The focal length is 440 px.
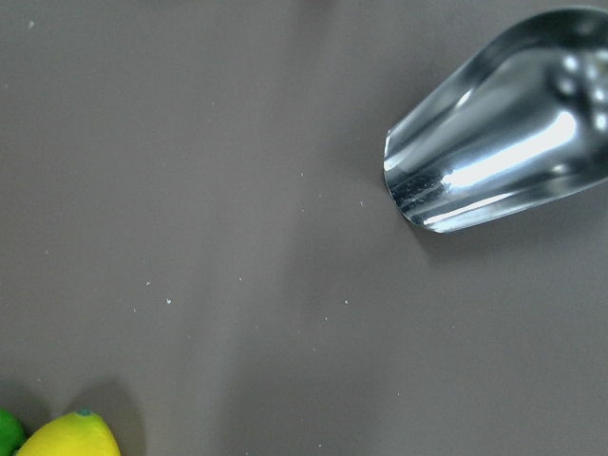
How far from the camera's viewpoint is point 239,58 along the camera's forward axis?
308 millimetres

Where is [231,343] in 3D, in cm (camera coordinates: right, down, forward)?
(-4.7, 7.5, 28.1)

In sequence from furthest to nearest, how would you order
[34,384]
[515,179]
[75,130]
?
[75,130], [34,384], [515,179]

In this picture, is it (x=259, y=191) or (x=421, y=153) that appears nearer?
(x=421, y=153)

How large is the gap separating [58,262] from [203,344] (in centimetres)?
12.3

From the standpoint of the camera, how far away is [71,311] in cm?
30.4

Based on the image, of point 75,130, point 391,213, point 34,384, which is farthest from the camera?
point 75,130

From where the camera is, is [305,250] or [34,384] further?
[34,384]

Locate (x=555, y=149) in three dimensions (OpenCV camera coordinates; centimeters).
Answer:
(13.7, -4.2, 24.1)

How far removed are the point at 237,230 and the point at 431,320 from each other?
0.14m

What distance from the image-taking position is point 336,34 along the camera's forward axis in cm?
29.8

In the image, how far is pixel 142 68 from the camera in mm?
320

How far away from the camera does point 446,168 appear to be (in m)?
0.26

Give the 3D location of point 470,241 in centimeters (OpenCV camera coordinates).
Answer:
(10.0, 0.9, 26.5)

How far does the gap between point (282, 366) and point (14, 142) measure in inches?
10.25

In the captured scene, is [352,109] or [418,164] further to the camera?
[352,109]

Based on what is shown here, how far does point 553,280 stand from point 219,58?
0.852ft

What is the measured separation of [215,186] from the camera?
0.30 metres

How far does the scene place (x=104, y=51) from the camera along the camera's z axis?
32.8 cm

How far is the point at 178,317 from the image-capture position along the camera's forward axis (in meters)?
0.29

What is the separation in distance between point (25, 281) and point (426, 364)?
0.918 ft

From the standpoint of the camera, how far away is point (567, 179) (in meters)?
0.24
